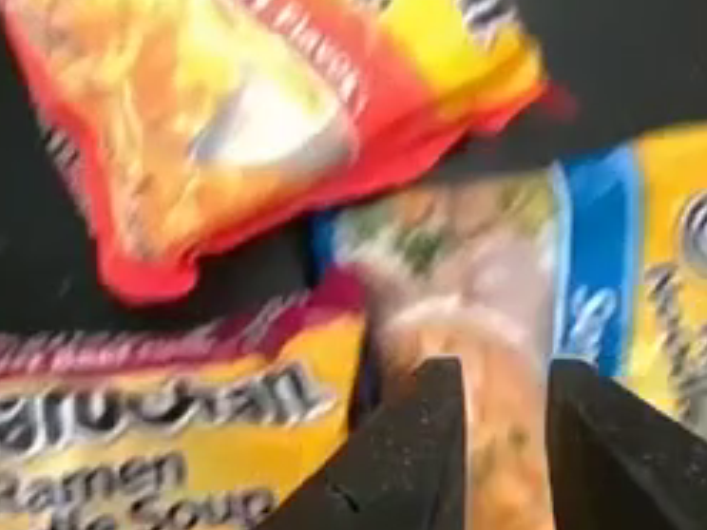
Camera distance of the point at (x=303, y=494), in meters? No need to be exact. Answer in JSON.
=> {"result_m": 0.07}
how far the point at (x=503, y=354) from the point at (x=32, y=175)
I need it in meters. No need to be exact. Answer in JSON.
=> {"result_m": 0.12}
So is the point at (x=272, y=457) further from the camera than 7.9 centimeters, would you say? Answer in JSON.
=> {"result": true}
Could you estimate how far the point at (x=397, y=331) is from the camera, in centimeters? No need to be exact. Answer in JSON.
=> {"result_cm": 20}
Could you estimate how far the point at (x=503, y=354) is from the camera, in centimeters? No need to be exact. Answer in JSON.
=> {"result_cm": 20}
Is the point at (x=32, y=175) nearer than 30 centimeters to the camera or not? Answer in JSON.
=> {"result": true}
